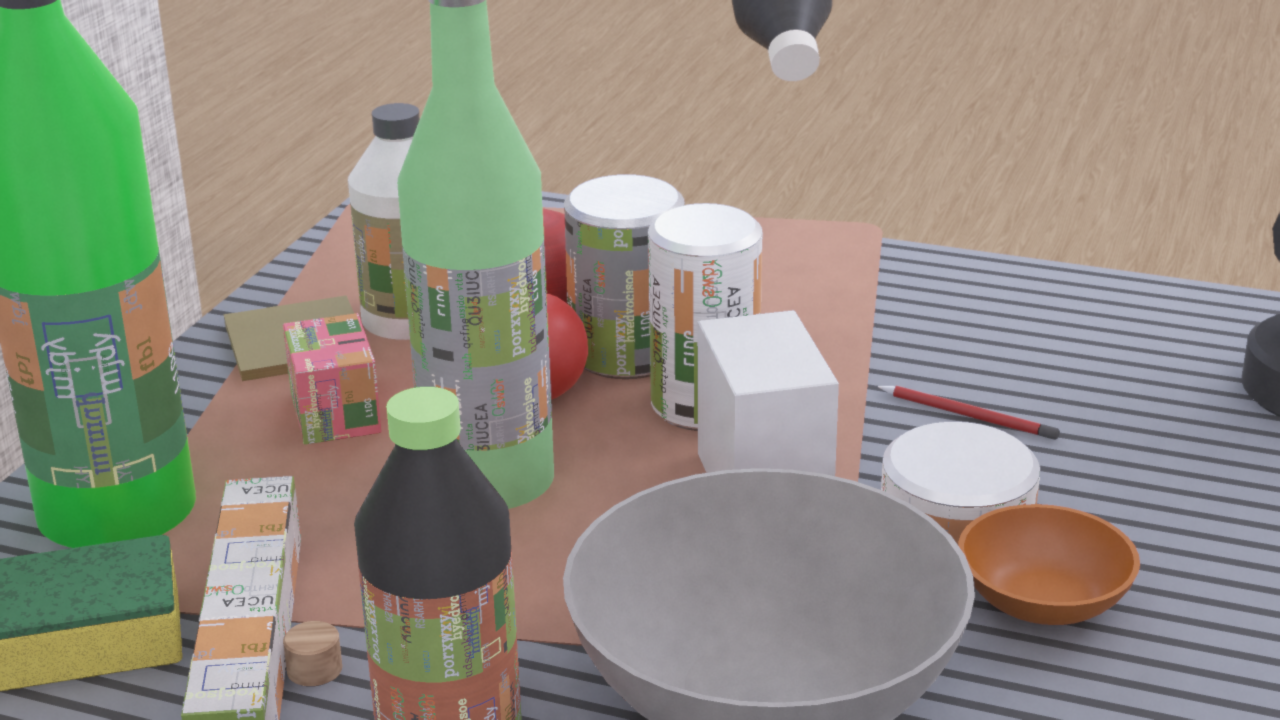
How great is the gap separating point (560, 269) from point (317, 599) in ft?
1.039

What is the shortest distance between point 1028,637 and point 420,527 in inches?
13.26

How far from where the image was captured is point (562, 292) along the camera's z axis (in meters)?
1.236

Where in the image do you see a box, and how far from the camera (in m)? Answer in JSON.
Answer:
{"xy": [764, 396], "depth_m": 1.008}

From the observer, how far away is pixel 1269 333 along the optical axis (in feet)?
3.833

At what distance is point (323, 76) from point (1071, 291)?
233.6 cm

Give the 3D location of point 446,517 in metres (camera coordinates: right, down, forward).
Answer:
(-0.081, 0.066, 0.802)

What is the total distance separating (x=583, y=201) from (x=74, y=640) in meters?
0.412

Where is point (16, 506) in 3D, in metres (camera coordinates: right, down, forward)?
(-0.353, 0.083, 1.085)

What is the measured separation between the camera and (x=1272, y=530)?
1.044 metres

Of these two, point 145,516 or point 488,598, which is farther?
point 145,516

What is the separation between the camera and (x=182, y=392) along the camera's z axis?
119.7cm

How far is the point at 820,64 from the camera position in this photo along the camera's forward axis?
3436mm

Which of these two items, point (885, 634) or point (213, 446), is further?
point (213, 446)

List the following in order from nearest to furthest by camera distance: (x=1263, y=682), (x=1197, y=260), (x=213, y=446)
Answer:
(x=1263, y=682) → (x=213, y=446) → (x=1197, y=260)

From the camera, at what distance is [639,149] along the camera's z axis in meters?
3.101

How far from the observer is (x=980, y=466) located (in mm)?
1040

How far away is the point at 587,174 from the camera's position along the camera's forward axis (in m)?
3.015
